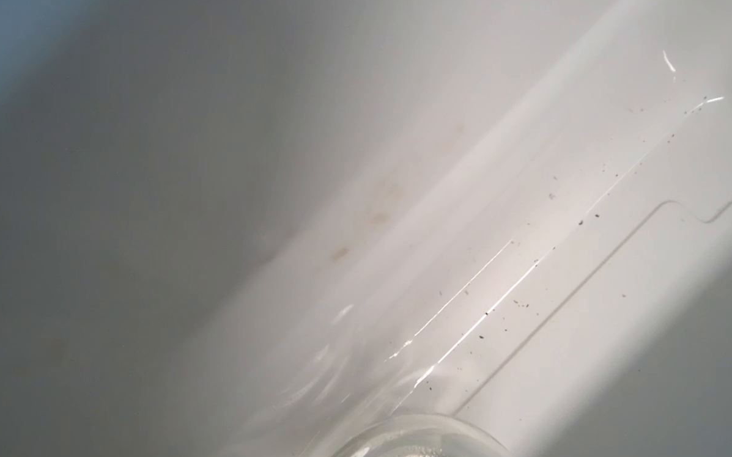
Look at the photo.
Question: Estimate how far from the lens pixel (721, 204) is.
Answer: Its depth is about 16.1 centimeters.

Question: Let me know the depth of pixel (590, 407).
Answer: The depth is 15.1 centimeters.

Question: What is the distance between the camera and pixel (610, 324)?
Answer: 15.8 centimeters from the camera.

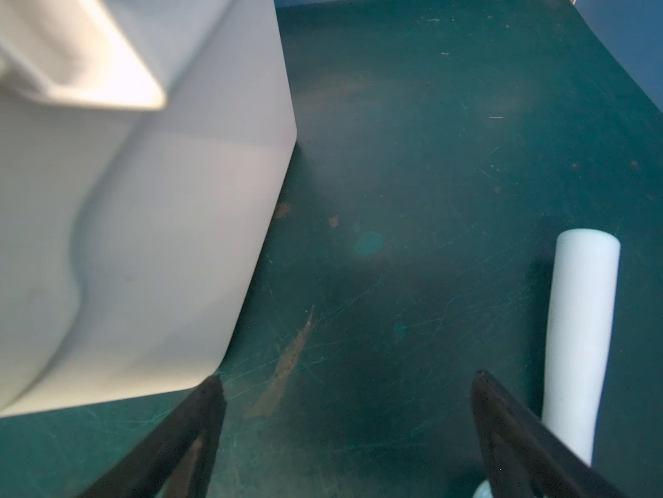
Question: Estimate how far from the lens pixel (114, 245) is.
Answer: Its depth is about 8.0 centimeters.

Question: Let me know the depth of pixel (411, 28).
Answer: The depth is 27.3 centimeters.

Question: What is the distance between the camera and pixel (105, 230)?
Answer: 7.6 centimeters from the camera.

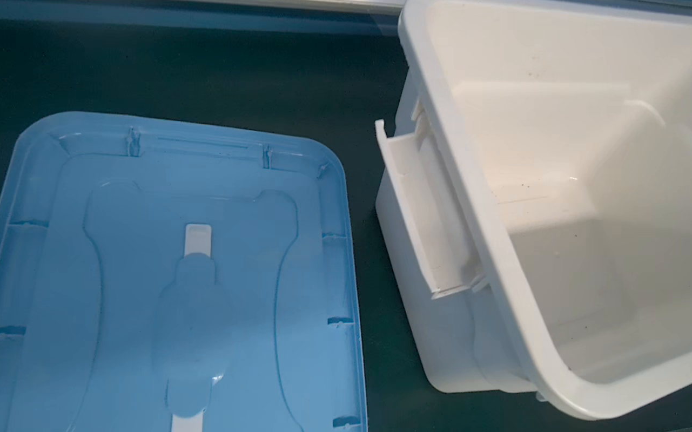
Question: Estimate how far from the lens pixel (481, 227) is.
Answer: Its depth is about 15.7 centimeters.

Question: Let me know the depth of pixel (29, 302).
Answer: The depth is 25.6 centimeters.

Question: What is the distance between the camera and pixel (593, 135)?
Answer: 39.4 centimeters from the camera.

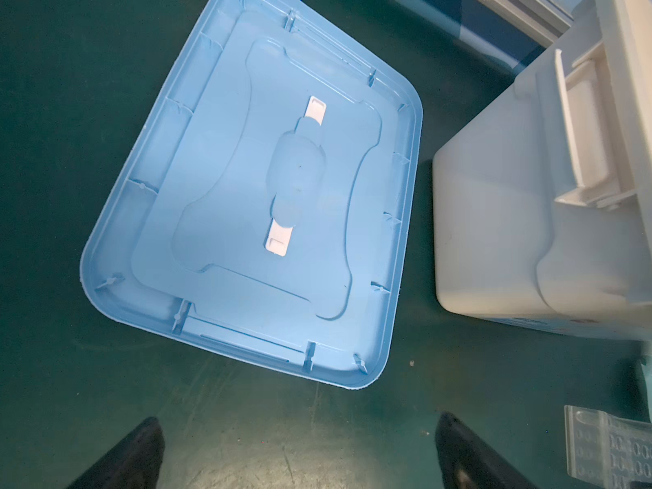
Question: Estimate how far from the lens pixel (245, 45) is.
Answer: Its depth is about 26.6 centimeters.

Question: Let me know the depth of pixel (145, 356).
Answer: The depth is 17.0 centimeters.

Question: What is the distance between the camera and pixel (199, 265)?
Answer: 19.7 centimeters from the camera.

